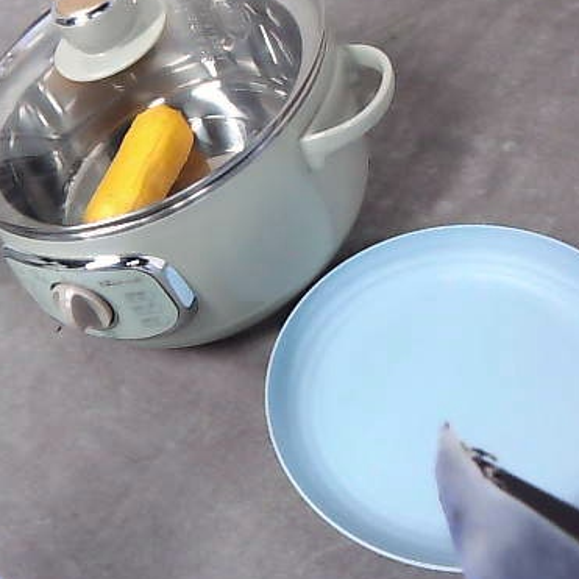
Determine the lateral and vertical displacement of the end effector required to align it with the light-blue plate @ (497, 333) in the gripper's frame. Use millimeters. 166 millimeters to the right, 75 millimeters down.
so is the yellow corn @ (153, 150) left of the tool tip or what Yes.
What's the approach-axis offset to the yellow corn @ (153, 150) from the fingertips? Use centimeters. Roughly 35.6 centimeters.
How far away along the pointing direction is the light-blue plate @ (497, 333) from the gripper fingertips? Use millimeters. Roughly 250 millimeters.
